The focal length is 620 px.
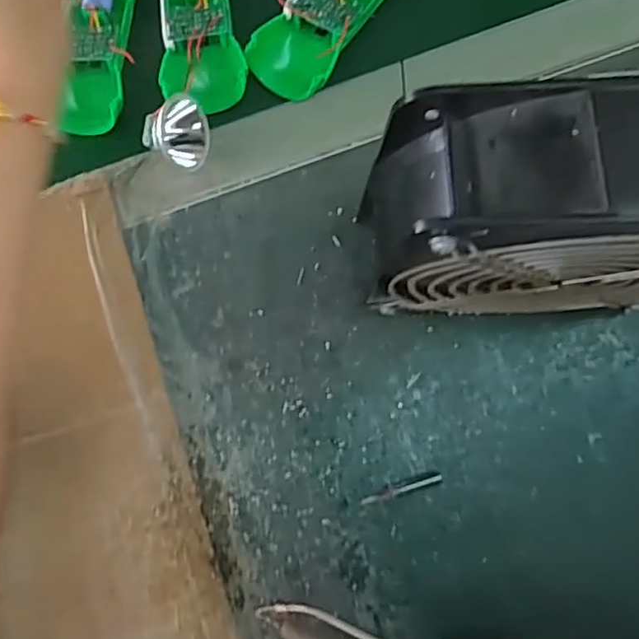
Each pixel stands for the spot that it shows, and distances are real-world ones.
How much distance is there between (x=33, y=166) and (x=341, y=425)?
0.203 metres

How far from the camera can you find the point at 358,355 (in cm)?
34.6

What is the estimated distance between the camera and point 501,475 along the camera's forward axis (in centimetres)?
34.0

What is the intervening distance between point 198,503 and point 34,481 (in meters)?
0.087

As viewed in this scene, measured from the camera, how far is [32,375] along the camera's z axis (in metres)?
0.322

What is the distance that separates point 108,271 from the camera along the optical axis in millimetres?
335

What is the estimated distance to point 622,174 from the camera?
0.687 ft

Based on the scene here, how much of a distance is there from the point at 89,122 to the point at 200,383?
0.167 metres

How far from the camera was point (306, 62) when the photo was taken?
36.2cm

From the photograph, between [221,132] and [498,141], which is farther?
[221,132]

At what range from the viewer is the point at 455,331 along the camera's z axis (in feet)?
1.150

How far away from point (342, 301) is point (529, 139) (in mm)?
151

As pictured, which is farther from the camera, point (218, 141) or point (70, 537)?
point (218, 141)

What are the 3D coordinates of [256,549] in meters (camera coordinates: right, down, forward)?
(-0.034, 0.115, 0.325)

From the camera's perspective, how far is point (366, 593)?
0.326 metres

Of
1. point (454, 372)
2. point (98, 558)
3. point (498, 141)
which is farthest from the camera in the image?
point (454, 372)

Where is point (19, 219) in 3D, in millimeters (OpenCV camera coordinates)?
(-118, -39, 223)

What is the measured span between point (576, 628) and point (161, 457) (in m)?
0.209

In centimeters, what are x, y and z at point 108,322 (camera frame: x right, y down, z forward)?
(-11.8, 0.1, 33.1)

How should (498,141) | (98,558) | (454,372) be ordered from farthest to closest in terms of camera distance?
(454,372), (98,558), (498,141)

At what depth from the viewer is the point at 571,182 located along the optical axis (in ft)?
0.696

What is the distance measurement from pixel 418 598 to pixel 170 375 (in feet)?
0.535
